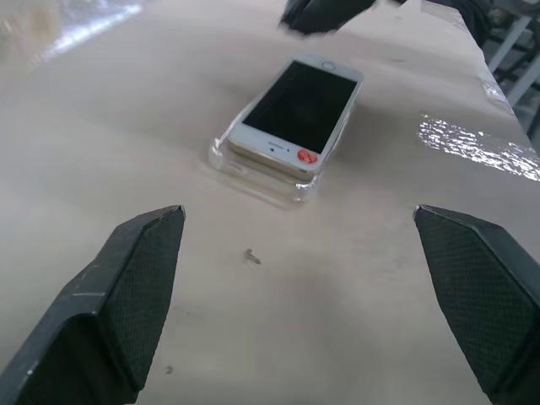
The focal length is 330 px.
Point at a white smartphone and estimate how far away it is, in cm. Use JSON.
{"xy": [289, 130], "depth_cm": 19.5}
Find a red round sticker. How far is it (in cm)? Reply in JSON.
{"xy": [306, 156], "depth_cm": 18.1}
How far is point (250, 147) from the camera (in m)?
0.180
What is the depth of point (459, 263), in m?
0.077
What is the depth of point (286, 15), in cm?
17.9
